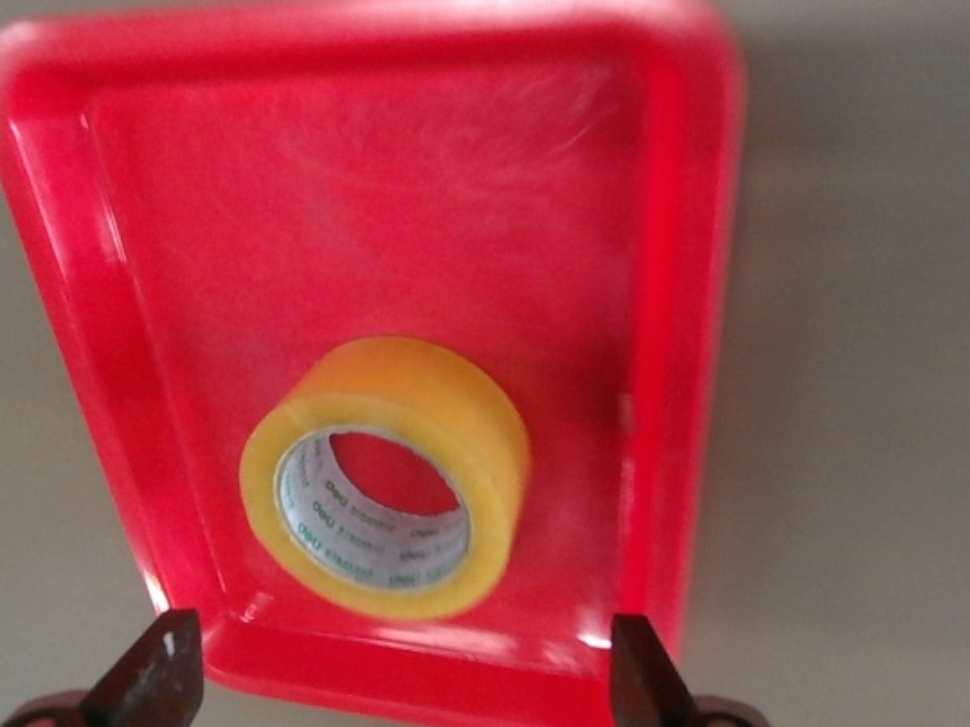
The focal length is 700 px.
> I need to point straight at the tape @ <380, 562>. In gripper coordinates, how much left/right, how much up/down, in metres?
0.023 metres to the left and 0.039 metres down
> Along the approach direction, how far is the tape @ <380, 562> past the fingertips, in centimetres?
14.3 centimetres
